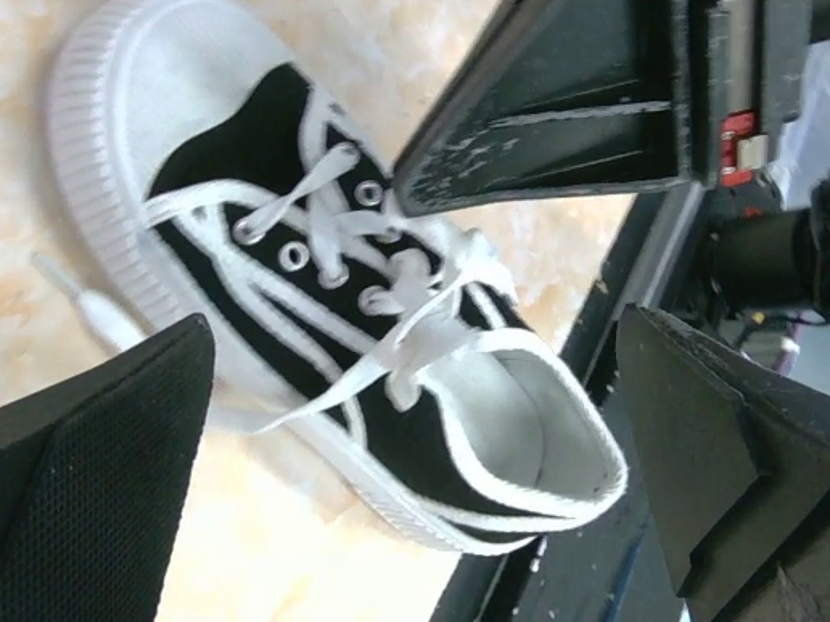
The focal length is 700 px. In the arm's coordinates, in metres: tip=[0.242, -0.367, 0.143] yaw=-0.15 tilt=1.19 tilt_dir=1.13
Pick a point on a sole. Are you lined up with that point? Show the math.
Sole: at (150, 280)
Spot straight below the gripper: (258, 348)
Offset right in the picture ≈ -0.031 m
Offset up in the picture ≈ 0.021 m
Picture right, in the arm's axes = (cos(yaw), sin(yaw)) = (cos(-0.15), sin(-0.15)) = (0.989, -0.149)
Picture up, in the arm's axes = (-sin(yaw), cos(yaw)) = (0.149, 0.989)
Move = offset right × picture right + offset up × picture up = -0.031 × (0.989, -0.149) + 0.021 × (0.149, 0.989) = (-0.028, 0.025) m
Goal = tip + move = (0.242, -0.367) + (-0.028, 0.025) = (0.214, -0.342) m
Length of the move = √((-0.028)² + 0.025²) = 0.038 m
Lined up (within 0.02 m)? 0.038 ≥ 0.02, so no
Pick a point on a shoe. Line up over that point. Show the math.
Shoe: at (221, 172)
Spot straight below the gripper: (258, 348)
Offset right in the picture ≈ -0.017 m
Offset up in the picture ≈ 0.054 m
Picture right, in the arm's axes = (cos(yaw), sin(yaw)) = (cos(-0.15), sin(-0.15)) = (0.989, -0.149)
Picture up, in the arm's axes = (-sin(yaw), cos(yaw)) = (0.149, 0.989)
Move = offset right × picture right + offset up × picture up = -0.017 × (0.989, -0.149) + 0.054 × (0.149, 0.989) = (-0.009, 0.056) m
Goal = tip + move = (0.242, -0.367) + (-0.009, 0.056) = (0.233, -0.311) m
Length of the move = √((-0.009)² + 0.056²) = 0.057 m
Already lined up (within 0.02 m)? 0.057 ≥ 0.02, so no
